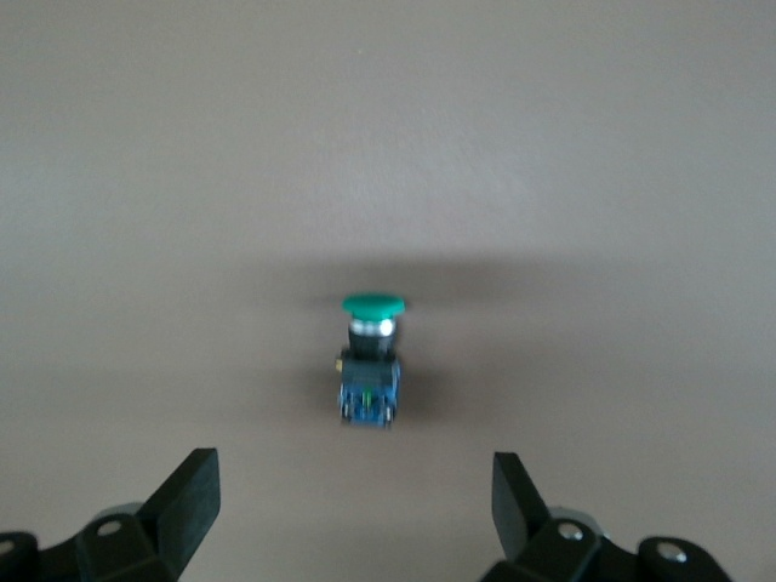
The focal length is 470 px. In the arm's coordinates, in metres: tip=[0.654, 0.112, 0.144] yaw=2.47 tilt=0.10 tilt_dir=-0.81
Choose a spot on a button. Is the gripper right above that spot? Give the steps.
Button: at (369, 357)
Going straight down, the gripper lands at: (390, 371)
Gap right in the picture ~ -0.013 m
Gap up in the picture ~ 0.007 m
Picture right, in the arm's axes = (cos(yaw), sin(yaw)) = (cos(2.47), sin(2.47)) = (-0.783, 0.622)
Picture up, in the arm's axes = (-sin(yaw), cos(yaw)) = (-0.622, -0.783)
Move = gap right * picture right + gap up * picture up = -0.013 * (-0.783, 0.622) + 0.007 * (-0.622, -0.783) = (0.006, -0.014) m
Goal = tip + move = (0.654, 0.112) + (0.006, -0.014) = (0.660, 0.098) m
Length of the move = sqrt(0.006**2 + (-0.014)**2) = 0.015 m
Lined up (within 0.02 m)? 0.015 < 0.02, so yes
